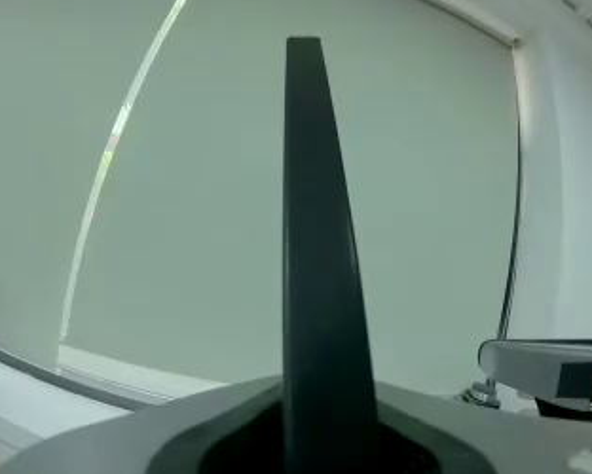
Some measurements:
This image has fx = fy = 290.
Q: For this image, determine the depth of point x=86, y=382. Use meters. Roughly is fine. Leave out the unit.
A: 0.91
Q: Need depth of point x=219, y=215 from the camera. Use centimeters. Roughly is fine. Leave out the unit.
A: 105
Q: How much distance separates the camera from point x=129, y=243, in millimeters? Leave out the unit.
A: 985
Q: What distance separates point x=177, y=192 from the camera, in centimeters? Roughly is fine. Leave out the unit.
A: 103
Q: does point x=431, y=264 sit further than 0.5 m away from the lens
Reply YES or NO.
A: YES
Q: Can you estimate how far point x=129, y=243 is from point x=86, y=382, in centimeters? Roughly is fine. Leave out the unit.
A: 58
